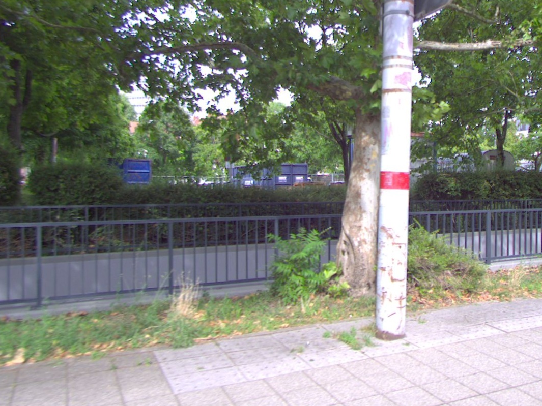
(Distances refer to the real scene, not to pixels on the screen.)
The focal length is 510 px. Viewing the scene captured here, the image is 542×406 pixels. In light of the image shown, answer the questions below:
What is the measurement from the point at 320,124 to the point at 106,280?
20.4 ft

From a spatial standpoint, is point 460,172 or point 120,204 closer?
point 120,204

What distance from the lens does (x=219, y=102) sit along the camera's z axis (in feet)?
42.3

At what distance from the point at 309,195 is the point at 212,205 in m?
2.49

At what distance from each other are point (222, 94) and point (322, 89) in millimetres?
8189

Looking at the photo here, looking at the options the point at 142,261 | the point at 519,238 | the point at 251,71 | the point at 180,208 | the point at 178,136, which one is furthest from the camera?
the point at 519,238

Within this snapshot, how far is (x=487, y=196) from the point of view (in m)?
14.6

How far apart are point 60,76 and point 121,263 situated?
7106 mm

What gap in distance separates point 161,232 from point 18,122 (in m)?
7.05

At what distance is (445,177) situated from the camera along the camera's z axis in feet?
46.3

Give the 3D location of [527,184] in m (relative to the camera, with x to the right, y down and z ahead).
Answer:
(8.37, -0.58, 15.49)

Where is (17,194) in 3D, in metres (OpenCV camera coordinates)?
(-5.50, -0.19, 12.15)

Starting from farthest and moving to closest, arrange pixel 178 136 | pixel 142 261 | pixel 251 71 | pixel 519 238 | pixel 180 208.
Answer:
pixel 519 238, pixel 178 136, pixel 180 208, pixel 142 261, pixel 251 71

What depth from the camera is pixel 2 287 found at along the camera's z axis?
31.8 feet

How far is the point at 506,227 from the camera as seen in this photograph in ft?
45.9

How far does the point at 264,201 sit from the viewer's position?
37.6ft

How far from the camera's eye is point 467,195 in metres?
15.3

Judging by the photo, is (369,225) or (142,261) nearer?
(142,261)

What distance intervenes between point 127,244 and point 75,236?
182cm

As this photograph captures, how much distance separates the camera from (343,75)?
598 centimetres

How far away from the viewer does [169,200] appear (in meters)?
11.7

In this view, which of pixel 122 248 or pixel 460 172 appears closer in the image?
pixel 122 248

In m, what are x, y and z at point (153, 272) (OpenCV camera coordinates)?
(-2.26, 1.31, 10.49)
